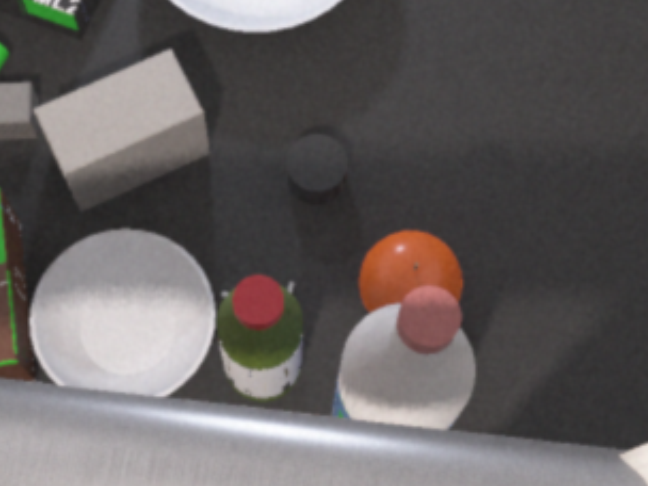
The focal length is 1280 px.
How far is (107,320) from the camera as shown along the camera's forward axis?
915mm

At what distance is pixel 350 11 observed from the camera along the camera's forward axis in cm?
100.2

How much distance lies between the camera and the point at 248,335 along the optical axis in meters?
0.770

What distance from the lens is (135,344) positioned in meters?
0.910

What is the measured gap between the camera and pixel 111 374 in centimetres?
90.2

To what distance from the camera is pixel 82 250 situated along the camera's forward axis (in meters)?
0.903

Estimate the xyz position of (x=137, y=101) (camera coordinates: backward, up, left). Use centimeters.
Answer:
(-88.8, 9.9, 13.0)

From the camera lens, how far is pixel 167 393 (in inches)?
34.18

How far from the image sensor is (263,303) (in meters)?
0.749

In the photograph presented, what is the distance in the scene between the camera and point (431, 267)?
0.870 metres
